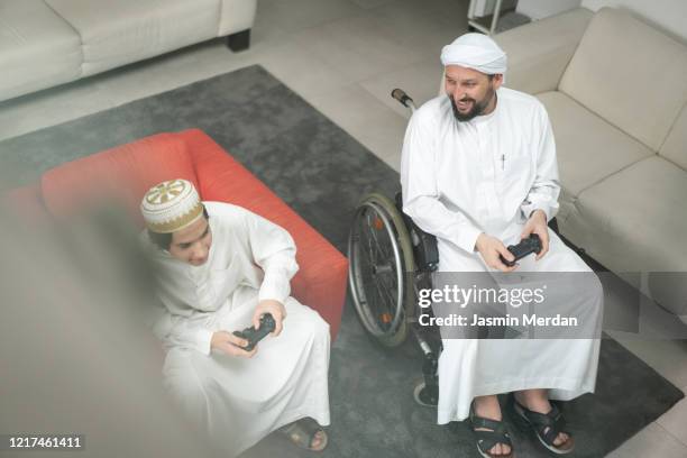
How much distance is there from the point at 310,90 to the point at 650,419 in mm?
1875

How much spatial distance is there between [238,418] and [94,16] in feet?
6.59

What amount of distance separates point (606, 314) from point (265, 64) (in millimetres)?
1816

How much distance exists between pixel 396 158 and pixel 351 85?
54cm

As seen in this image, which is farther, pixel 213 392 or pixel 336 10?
pixel 336 10

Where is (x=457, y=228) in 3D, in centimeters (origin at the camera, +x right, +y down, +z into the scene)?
(28, 0, 178)

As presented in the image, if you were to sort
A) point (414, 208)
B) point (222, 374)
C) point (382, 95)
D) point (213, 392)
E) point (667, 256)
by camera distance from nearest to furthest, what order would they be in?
point (213, 392) < point (222, 374) < point (414, 208) < point (667, 256) < point (382, 95)

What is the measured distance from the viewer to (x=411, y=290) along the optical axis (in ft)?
5.90

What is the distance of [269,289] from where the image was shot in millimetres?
1564

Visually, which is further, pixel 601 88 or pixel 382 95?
pixel 382 95

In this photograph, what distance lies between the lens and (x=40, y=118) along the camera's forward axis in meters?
2.05

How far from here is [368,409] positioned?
200 centimetres

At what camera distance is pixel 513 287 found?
187 centimetres

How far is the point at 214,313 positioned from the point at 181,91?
1669 millimetres

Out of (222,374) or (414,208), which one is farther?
(414,208)

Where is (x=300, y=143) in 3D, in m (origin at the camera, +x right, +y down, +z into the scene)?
(-0.17, -0.34, 2.86)

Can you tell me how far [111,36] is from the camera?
283cm

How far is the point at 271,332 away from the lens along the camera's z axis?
1.52m

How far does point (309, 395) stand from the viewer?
1.71m

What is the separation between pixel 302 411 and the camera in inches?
67.9

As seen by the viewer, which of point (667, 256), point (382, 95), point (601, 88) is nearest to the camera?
point (667, 256)

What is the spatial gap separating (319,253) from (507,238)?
1.67 ft

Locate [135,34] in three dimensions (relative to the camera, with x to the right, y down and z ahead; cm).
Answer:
(-82, -77, 290)
